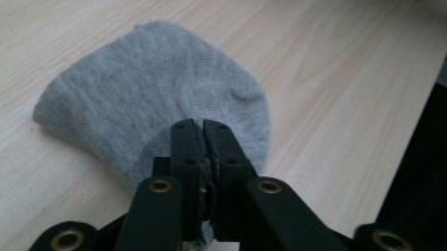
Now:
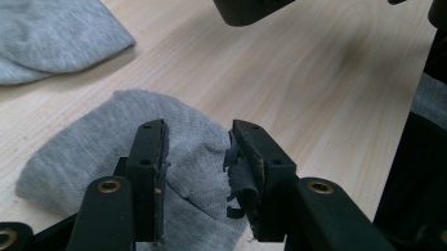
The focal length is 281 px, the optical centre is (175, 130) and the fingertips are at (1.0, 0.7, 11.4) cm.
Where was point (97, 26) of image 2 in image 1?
out of view
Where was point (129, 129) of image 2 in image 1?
[155, 62]
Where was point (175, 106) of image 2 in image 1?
[205, 46]
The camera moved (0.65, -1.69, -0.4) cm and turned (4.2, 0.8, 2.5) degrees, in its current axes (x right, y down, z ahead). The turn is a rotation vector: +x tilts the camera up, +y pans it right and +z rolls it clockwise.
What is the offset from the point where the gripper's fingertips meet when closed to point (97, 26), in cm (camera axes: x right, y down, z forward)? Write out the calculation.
Same point in image 1: out of view, so can't triangulate
Depth ≈ 15.3 cm
Right of the camera = (x - centre x) * depth / focal length = (97 - 175) * 15.3 / 281 = -4.2 cm
Down from the camera = (y - centre y) * depth / focal length = (26 - 130) * 15.3 / 281 = -5.7 cm
Offset = (right, down, depth) - fingertips = (-4.2, -5.7, 15.3) - (1.0, 0.7, 11.4) = (-5.2, -6.4, 3.9) cm
Between the fingers? no
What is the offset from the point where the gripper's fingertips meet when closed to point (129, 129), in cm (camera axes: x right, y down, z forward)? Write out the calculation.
Same point in image 1: (155, 62)
Lens distortion: small
Corrected for the turn = (155, 62) rotated by (-4.2, -0.8, -2.5) degrees = (149, 84)
Parallax in y = 84 - 129 = -45 px
Pixels from centre = 84 - 130 = -46 px
Depth = (focal length * move down - pixels from centre * move ahead) / parallax = (281 * (-1.69) - (-46) * (-0.4)) / (-45) = (-474.89 - 18.4) / (-45) = -493.29 / (-45) = 11.0 cm
Right of the camera = (x - centre x) * depth / focal length = (129 - 175) * 11.0 / 281 = -1.8 cm
Down from the camera = (y - centre y) * depth / focal length = (129 - 130) * 11.0 / 281 = 0.0 cm
Offset = (right, down, depth) - fingertips = (-1.8, 0.0, 11.0) - (1.0, 0.7, 11.4) = (-2.8, -0.7, -0.4) cm
Between the fingers? maybe
